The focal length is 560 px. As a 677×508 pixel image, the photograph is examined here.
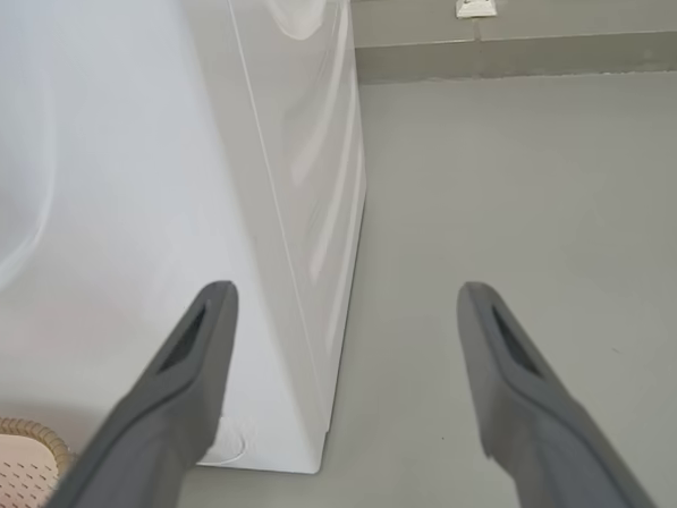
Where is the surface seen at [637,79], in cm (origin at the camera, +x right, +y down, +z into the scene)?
(47.6, -27.8, 86.7)

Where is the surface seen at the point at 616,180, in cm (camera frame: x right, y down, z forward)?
(35.9, -9.5, 71.8)

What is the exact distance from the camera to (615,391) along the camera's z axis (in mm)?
507

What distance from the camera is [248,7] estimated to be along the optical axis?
25.3 centimetres

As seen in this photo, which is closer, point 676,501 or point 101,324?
point 101,324

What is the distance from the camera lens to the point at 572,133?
79.7 centimetres

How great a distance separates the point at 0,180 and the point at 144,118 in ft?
0.391

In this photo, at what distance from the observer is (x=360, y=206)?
2.133 feet

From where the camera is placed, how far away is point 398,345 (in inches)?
22.48

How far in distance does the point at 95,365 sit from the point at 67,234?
12.2 centimetres

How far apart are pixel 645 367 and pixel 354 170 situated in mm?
338

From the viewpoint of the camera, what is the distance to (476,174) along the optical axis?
29.87 inches

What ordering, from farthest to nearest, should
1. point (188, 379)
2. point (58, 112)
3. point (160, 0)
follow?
point (58, 112)
point (160, 0)
point (188, 379)

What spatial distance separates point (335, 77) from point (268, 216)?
0.730ft

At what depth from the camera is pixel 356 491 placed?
469 mm

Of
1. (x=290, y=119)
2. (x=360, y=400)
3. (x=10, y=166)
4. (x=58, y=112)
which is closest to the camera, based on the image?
(x=58, y=112)

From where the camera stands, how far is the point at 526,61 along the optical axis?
35.42 inches

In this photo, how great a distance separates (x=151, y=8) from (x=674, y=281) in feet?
1.926

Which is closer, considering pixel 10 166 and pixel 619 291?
pixel 10 166

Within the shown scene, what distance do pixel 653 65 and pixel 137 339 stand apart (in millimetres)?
921

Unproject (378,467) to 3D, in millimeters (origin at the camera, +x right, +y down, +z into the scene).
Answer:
(32, 179, 483)

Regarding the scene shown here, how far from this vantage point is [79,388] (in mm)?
396

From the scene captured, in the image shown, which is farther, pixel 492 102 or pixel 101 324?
pixel 492 102
